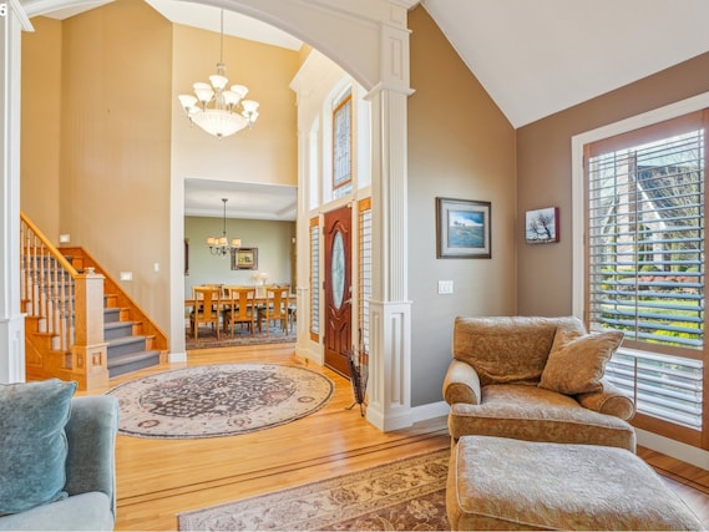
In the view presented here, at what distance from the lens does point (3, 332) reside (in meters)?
1.89

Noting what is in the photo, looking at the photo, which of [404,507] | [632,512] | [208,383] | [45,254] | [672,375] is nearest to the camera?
[632,512]

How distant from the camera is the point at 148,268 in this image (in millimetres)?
5595

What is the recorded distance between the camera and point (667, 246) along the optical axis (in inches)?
103

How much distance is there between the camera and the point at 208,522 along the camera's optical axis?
6.31ft

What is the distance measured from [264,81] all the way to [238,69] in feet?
1.39

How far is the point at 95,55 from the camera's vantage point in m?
5.56

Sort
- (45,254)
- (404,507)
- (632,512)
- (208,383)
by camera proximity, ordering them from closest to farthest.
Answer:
(632,512), (404,507), (208,383), (45,254)

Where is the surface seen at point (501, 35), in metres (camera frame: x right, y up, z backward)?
(1.19, 1.87, -3.12)

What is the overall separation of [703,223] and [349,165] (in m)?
3.19

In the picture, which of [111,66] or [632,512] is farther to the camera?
[111,66]

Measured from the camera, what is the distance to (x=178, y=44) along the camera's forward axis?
5586 mm

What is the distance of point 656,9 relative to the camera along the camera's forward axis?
2402 millimetres

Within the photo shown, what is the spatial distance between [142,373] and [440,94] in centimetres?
469

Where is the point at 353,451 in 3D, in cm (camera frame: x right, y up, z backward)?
(-1, -130, -269)

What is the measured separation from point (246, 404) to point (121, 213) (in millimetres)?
3709

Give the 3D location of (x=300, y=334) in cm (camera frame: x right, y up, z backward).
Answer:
(-81, -103, -573)

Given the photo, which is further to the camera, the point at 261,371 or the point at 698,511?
the point at 261,371

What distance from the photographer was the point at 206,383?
4.33 m

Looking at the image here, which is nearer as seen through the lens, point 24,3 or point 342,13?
point 24,3

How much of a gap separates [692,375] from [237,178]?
5708mm

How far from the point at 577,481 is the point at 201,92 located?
470 cm

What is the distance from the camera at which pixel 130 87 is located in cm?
551
